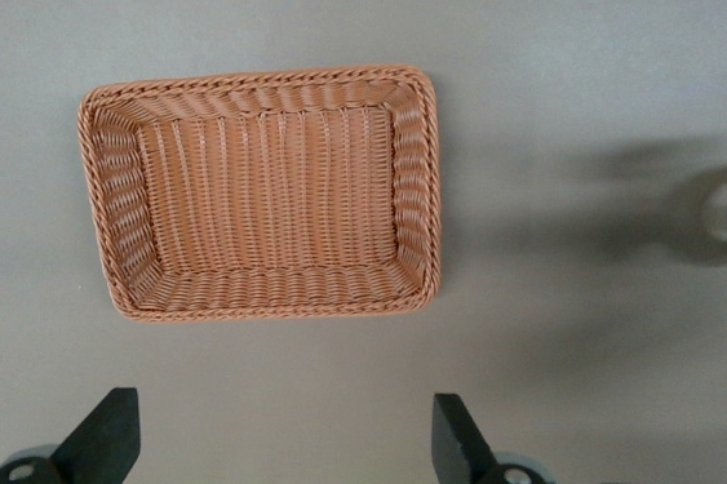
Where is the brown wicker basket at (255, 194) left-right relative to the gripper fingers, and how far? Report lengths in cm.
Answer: left by 6.0 centimetres
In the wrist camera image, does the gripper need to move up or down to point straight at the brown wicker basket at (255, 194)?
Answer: up
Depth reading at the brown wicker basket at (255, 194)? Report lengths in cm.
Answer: about 55.4 centimetres
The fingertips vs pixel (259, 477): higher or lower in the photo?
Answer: higher
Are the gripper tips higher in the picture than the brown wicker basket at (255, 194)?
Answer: no
